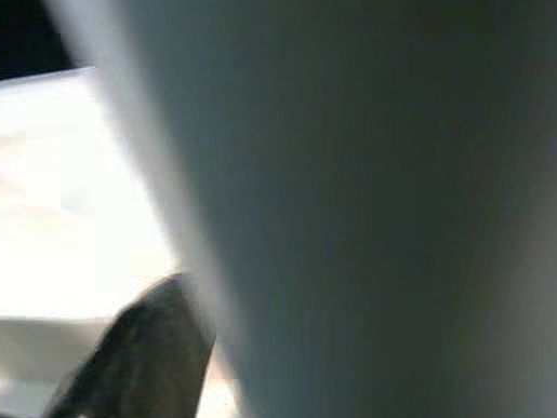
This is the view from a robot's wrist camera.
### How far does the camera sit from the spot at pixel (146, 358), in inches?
2.6in

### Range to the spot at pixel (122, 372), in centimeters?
6.3cm

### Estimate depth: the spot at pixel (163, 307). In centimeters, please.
7.3cm

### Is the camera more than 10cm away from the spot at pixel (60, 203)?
yes

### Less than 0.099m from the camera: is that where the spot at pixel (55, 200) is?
no

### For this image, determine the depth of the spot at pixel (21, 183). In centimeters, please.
22.4cm

